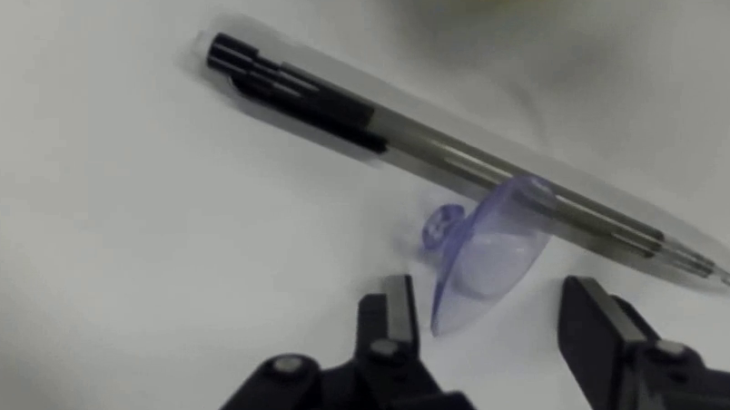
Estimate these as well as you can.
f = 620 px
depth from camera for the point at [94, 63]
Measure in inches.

about 6in

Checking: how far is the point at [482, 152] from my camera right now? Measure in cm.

about 16cm

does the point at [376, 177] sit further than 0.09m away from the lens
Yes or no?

yes

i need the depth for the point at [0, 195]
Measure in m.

about 0.16m

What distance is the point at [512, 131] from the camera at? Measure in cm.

about 16cm

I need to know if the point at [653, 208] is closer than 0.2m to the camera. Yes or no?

yes

